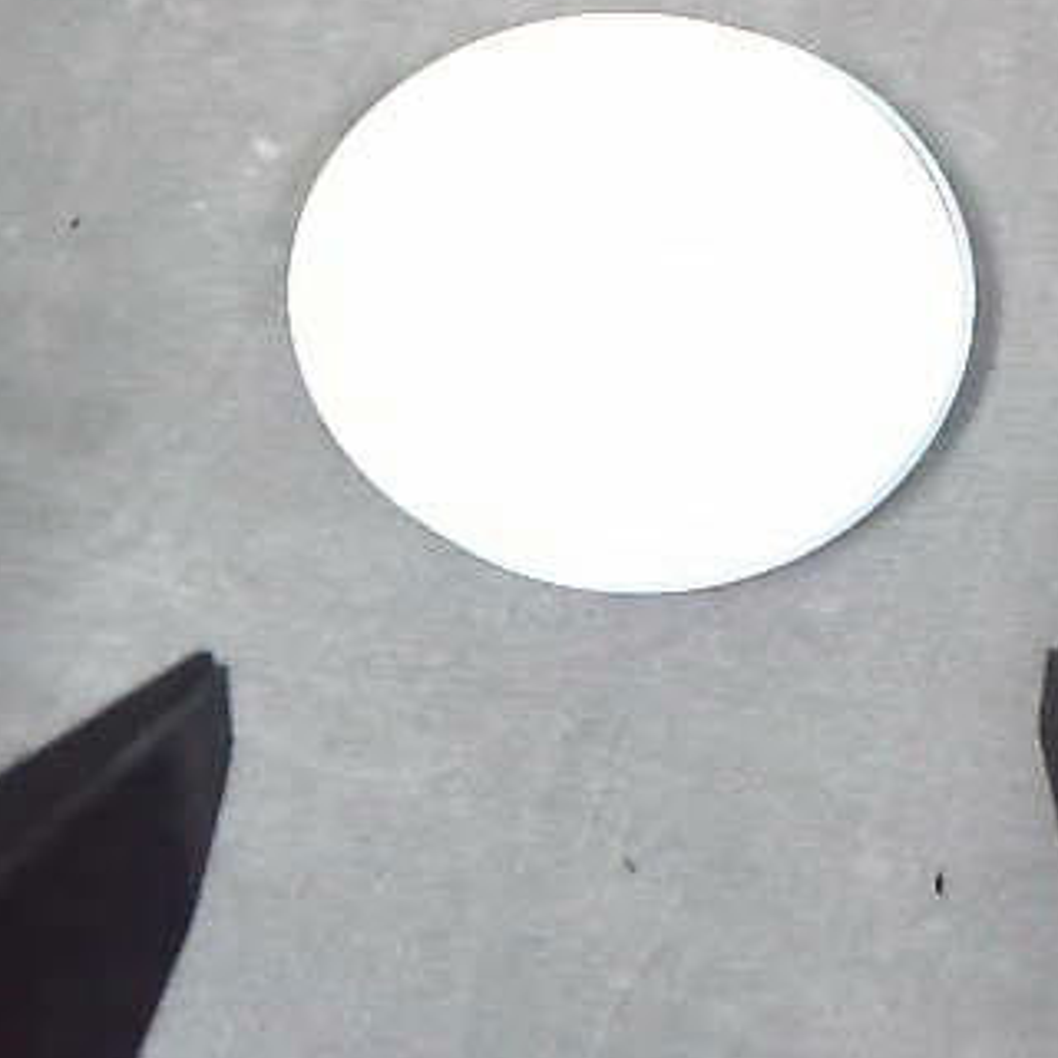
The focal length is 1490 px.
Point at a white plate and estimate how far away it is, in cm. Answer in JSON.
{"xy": [633, 279], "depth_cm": 48.6}
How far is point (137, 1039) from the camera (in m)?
0.11
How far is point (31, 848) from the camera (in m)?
0.09
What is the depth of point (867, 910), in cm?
39.5
